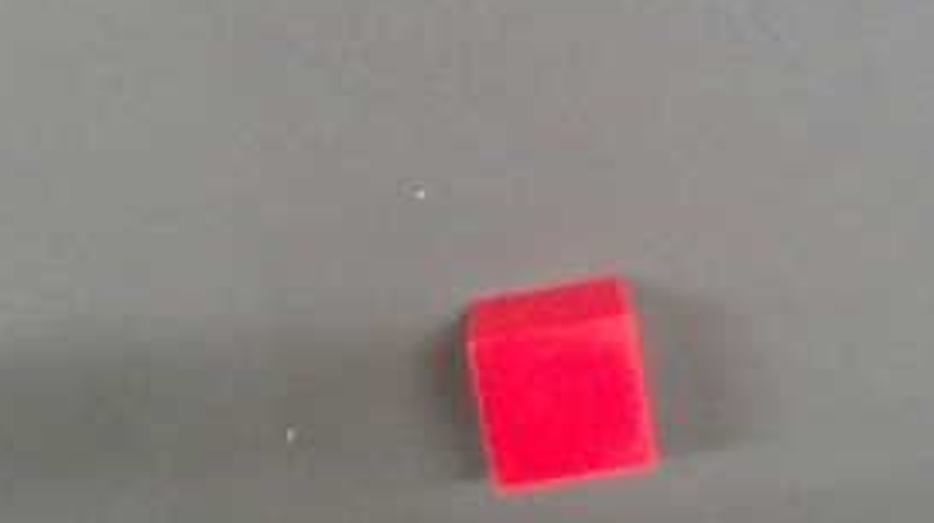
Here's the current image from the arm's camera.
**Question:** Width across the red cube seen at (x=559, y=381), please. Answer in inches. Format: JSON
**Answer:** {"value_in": 1.4}

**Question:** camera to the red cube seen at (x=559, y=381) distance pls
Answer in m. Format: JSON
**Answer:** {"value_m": 0.289}

